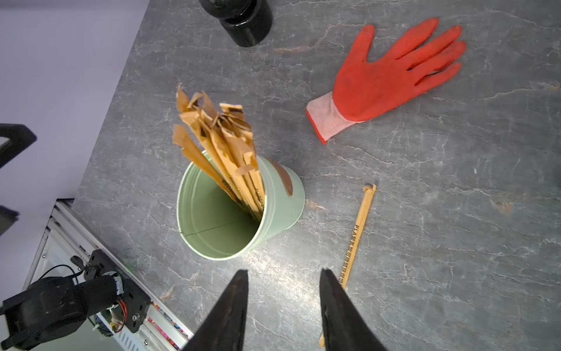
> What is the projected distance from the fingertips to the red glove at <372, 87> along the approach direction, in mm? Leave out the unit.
255
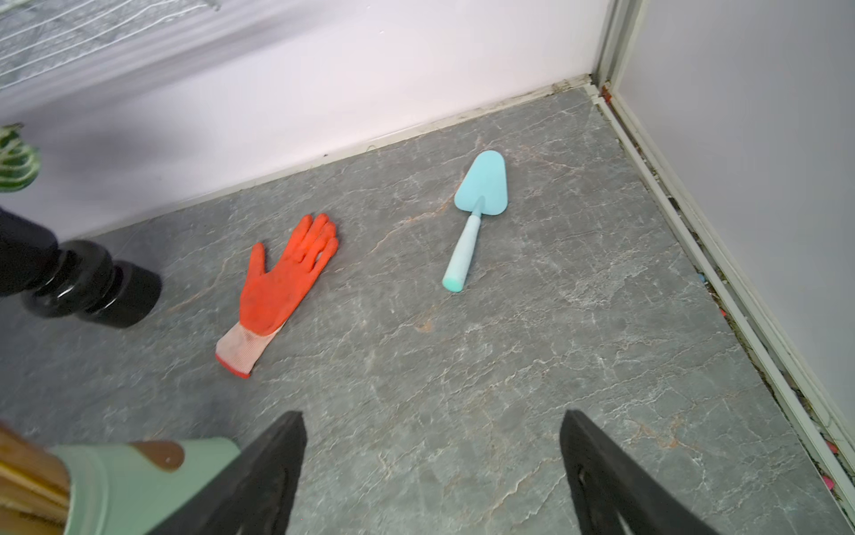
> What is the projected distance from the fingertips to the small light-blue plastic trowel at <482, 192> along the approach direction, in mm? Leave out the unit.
347
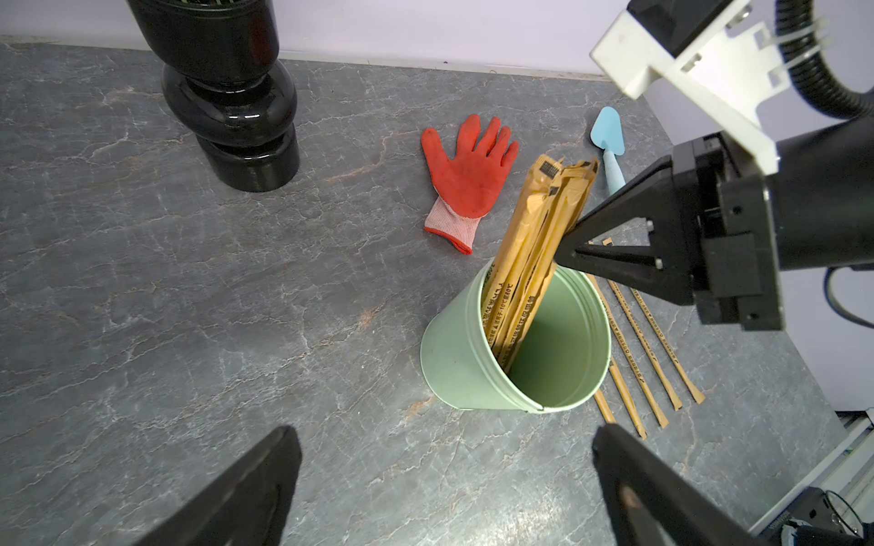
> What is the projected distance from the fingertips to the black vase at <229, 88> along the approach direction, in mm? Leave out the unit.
216
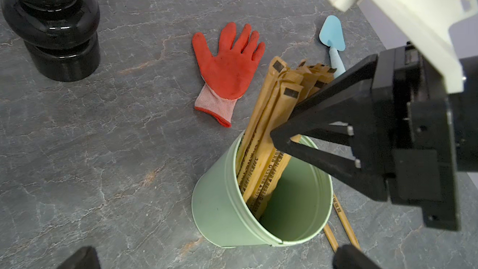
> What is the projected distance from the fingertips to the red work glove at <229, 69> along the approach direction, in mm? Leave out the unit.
381
